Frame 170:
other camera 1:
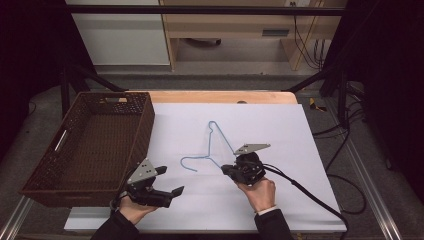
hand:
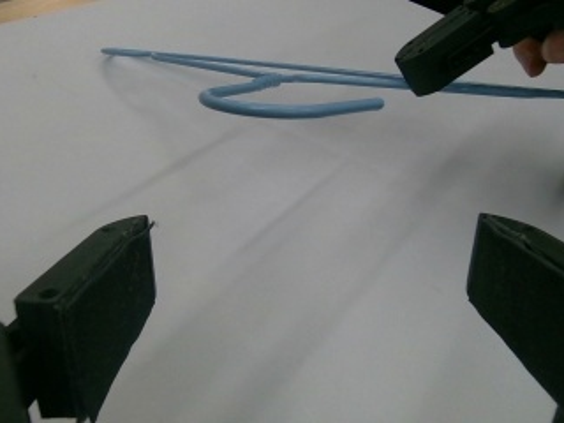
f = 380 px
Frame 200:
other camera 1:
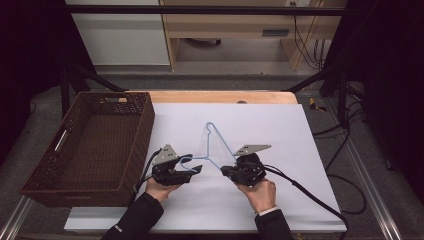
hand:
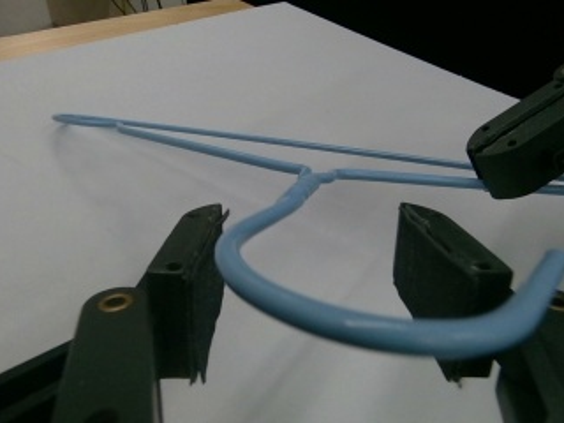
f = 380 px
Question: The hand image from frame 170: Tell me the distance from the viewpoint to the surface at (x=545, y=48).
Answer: Approximately 19.1 cm.

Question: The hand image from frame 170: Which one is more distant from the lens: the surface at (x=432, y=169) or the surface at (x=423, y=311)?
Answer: The surface at (x=432, y=169) lies farther out.

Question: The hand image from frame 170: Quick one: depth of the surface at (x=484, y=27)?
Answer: Somewhere near 18.1 cm.

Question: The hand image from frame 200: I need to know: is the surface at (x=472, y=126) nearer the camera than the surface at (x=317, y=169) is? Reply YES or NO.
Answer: NO

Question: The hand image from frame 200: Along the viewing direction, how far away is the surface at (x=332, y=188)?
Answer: Estimated at 26.3 cm.

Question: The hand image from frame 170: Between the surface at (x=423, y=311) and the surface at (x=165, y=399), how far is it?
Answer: Estimated: 13.8 cm.

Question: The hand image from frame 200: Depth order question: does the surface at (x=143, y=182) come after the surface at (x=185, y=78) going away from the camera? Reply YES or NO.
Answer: NO

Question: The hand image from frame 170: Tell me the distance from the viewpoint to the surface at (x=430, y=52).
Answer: That's 18.7 cm.

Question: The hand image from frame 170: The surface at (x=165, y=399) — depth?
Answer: The depth is 16.4 cm.

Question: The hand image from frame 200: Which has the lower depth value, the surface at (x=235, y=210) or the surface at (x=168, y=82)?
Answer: The nearer one is the surface at (x=235, y=210).

